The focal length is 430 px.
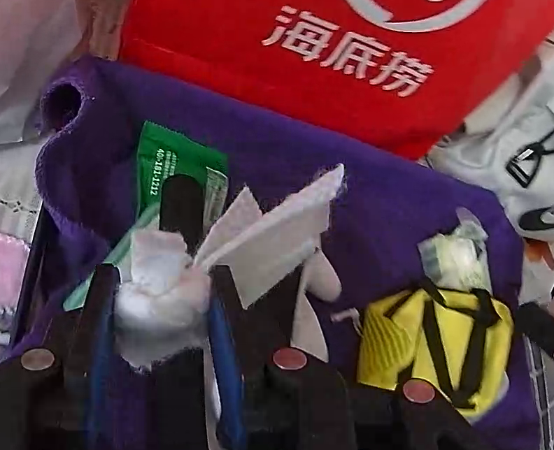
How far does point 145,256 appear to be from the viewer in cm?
11.9

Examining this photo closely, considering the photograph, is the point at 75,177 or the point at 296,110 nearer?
the point at 75,177

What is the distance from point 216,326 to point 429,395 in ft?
0.18

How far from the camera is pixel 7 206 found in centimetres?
17.5

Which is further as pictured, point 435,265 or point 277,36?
point 435,265

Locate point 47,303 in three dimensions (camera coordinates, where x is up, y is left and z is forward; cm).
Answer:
(-3.3, 8.6, 14.7)

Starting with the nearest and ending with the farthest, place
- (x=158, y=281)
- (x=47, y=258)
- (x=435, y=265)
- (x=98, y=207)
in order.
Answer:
1. (x=158, y=281)
2. (x=47, y=258)
3. (x=98, y=207)
4. (x=435, y=265)

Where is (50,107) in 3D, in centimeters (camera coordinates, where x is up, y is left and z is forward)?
(4.8, 9.2, 15.4)

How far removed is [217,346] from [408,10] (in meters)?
0.17

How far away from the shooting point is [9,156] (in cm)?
18.4

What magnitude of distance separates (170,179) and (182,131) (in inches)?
1.47

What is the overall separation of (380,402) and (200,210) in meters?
0.14

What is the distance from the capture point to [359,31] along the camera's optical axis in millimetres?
193

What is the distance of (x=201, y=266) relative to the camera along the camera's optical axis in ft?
0.41

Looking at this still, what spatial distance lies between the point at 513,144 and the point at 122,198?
11.59 inches

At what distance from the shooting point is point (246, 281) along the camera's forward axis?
0.446 ft

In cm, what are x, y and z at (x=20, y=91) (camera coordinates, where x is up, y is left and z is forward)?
(5.9, 11.3, 16.1)

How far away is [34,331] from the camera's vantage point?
0.436 ft

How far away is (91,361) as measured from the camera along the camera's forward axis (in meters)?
0.07

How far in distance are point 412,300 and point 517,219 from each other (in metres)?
0.20

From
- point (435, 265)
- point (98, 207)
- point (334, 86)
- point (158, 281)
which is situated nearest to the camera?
point (158, 281)

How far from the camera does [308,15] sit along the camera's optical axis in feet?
0.60
